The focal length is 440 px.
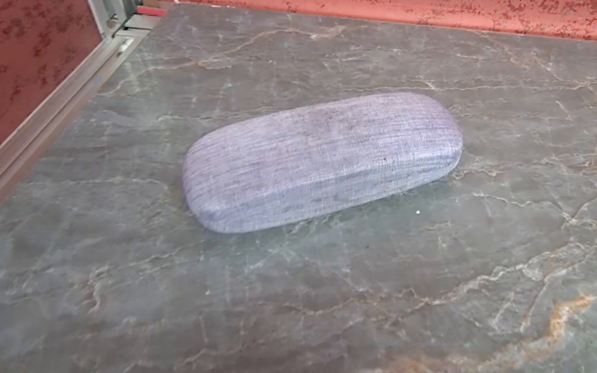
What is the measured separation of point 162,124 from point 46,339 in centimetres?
14.1

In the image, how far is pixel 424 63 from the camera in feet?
1.17

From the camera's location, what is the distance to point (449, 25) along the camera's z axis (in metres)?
0.42

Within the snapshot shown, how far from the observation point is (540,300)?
0.691 ft

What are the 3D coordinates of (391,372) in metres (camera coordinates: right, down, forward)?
(0.043, 0.076, 0.200)

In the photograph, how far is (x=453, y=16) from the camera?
0.41 meters

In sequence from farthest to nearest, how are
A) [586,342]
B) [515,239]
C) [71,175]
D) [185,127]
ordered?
[185,127] > [71,175] > [515,239] > [586,342]

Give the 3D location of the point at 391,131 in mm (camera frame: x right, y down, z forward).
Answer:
(54, -29, 246)

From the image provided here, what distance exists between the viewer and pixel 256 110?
1.079 feet

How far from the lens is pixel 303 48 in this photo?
1.246ft

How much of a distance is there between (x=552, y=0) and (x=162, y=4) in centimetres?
39.1

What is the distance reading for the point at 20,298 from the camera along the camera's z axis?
24.6 centimetres

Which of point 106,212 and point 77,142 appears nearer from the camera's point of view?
point 106,212

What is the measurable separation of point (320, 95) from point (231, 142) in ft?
0.35

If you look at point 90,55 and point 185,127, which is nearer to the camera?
point 185,127

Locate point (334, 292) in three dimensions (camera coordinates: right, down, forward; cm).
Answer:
(2.0, 4.9, 22.8)

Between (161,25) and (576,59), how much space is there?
366 millimetres

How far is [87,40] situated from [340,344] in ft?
1.32

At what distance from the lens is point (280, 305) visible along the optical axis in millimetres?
227

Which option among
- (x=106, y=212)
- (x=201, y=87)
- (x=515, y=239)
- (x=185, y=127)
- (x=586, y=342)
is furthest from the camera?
(x=201, y=87)

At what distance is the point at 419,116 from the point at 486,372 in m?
0.13

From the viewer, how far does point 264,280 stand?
23.7cm

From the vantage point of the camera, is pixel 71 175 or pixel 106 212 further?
pixel 71 175
